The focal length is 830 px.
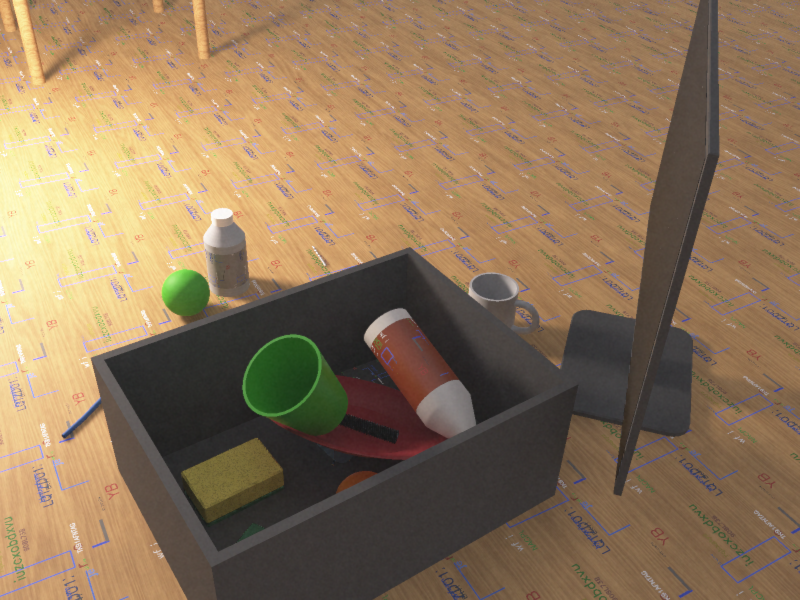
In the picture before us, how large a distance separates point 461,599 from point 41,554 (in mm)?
435

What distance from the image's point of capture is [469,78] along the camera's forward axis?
6.370 feet

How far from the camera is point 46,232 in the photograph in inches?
53.18

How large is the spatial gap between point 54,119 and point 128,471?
1063 mm

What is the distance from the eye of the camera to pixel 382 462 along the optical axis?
3.185ft

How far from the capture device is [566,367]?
1107 mm

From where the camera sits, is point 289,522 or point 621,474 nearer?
point 289,522

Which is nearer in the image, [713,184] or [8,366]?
[8,366]

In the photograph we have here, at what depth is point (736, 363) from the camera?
44.90 inches

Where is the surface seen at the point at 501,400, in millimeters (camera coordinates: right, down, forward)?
(117, 116, 954)

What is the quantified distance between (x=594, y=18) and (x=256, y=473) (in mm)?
1864

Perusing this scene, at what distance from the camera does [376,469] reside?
3.155ft

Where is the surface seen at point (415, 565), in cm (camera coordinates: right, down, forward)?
(1.6, 27.0, 84.2)

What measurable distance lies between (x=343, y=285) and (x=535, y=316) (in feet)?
0.935

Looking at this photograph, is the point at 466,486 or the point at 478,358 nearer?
the point at 466,486

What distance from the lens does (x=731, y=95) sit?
190.9 cm

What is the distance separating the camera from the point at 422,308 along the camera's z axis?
3.412 feet
